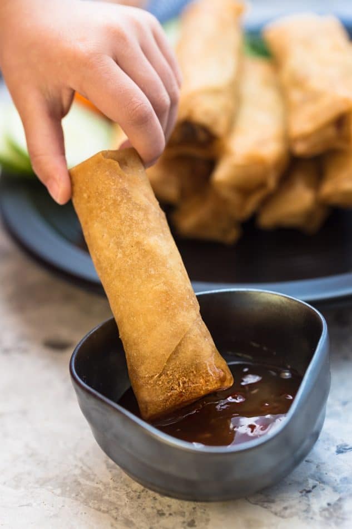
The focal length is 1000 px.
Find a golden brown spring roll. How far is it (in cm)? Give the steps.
Location: (145, 284)
Opposite edges: (99, 153), (186, 402)
Apparent size = sqrt((186 - 99)^2 + (402 - 153)^2) = 264 px
Actual size: about 9.0 cm
Depth = focal length * actual size / apparent size = 1000 * 9.0 / 264 = 34.1 cm
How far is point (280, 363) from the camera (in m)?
0.354
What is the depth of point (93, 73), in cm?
34.7
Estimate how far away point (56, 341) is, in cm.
44.2
